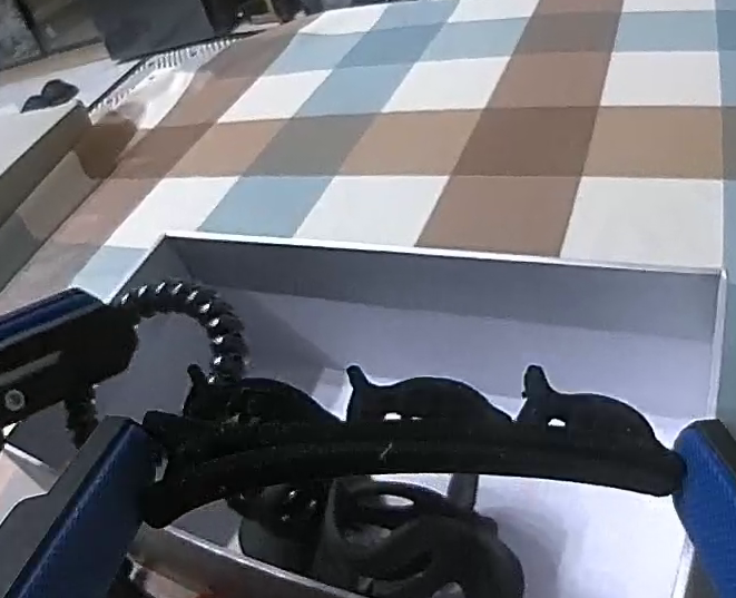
* **pixel (x=497, y=493) depth from viewpoint:** 20 cm
* **farther from camera (pixel (x=491, y=193) vs pixel (x=724, y=589)):** Pixel (x=491, y=193)
* **pixel (x=724, y=589) distance from pixel (x=39, y=247):** 42 cm
